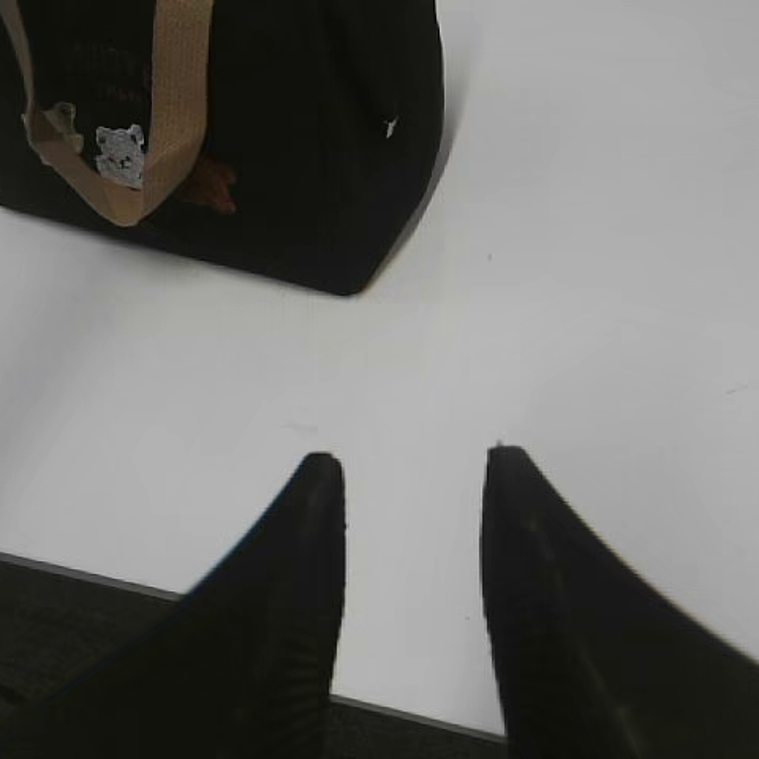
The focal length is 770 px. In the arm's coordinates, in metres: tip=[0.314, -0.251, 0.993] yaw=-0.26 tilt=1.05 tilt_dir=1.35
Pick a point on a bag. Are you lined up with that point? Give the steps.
Bag: pixel (310, 143)
Going straight down, the gripper lands at: (448, 750)
Error right in the picture ≈ -0.052 m
Error up in the picture ≈ 0.233 m
Picture right, in the arm's axes = (cos(yaw), sin(yaw)) = (cos(-0.26), sin(-0.26)) = (0.966, -0.257)
Picture up, in the arm's axes = (-sin(yaw), cos(yaw)) = (0.257, 0.966)
Move = error right * picture right + error up * picture up = -0.052 * (0.966, -0.257) + 0.233 * (0.257, 0.966) = (0.010, 0.238) m
Goal = tip + move = (0.314, -0.251) + (0.010, 0.238) = (0.324, -0.013) m
Length of the move = sqrt(0.010^2 + 0.238^2) = 0.238 m
Lined up (within 0.02 m)? 0.238 >= 0.02, so no
